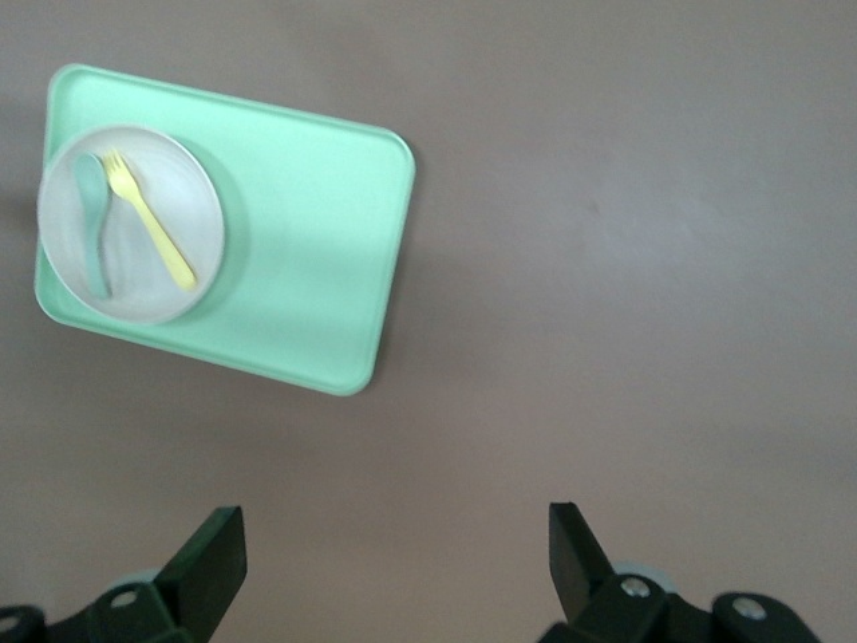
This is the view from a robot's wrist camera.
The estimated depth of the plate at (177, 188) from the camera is 52 cm.
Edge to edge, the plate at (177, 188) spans 18 cm.
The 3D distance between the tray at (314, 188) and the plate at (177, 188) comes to 14 cm.
